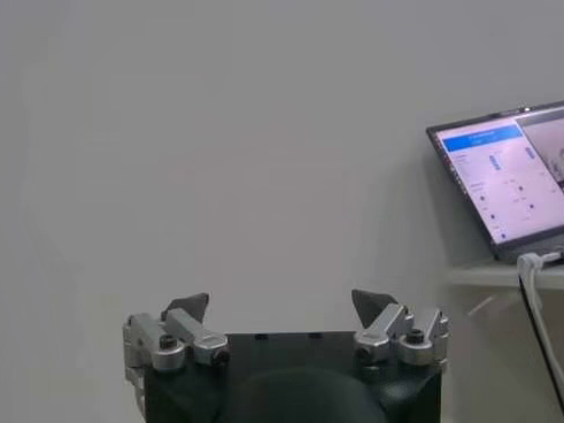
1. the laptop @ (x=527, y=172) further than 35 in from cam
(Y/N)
N.
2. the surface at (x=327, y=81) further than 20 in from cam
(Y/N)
Y.
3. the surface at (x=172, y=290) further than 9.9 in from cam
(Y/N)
Y.
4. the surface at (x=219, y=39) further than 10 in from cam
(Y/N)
Y.
